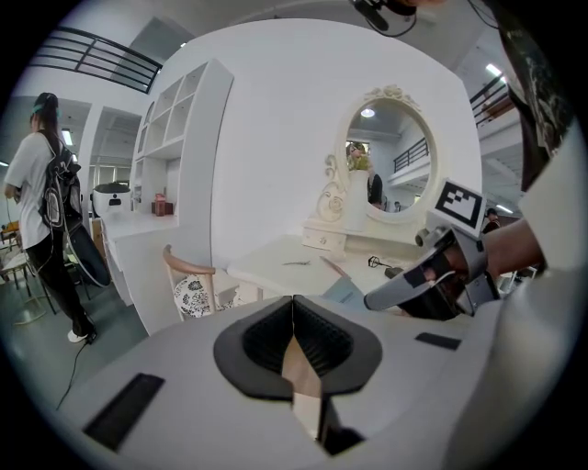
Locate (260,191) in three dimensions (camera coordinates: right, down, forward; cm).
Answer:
(-17.8, -22.5, 75.4)

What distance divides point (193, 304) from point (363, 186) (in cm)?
91.9

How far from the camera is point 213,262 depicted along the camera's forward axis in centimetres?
97.9

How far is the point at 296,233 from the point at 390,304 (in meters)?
0.61

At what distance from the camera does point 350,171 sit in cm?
52.1

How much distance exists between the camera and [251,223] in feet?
2.64

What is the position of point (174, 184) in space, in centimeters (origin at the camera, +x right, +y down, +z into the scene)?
(-102.4, -40.3, 95.6)

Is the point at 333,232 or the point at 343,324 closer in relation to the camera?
the point at 343,324

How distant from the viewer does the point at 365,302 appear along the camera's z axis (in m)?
0.15

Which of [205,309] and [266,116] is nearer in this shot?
[205,309]

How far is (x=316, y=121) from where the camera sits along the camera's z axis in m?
0.59

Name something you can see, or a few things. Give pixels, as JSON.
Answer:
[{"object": "oval mirror", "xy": [381, 169]}, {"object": "backpack", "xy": [50, 202]}]

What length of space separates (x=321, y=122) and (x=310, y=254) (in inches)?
25.34

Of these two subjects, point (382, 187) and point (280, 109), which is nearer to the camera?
point (382, 187)

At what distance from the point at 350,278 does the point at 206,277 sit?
49.8cm

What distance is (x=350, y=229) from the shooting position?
52.4 cm

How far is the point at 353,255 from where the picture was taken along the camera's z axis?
50.0cm

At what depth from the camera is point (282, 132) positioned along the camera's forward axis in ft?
2.16
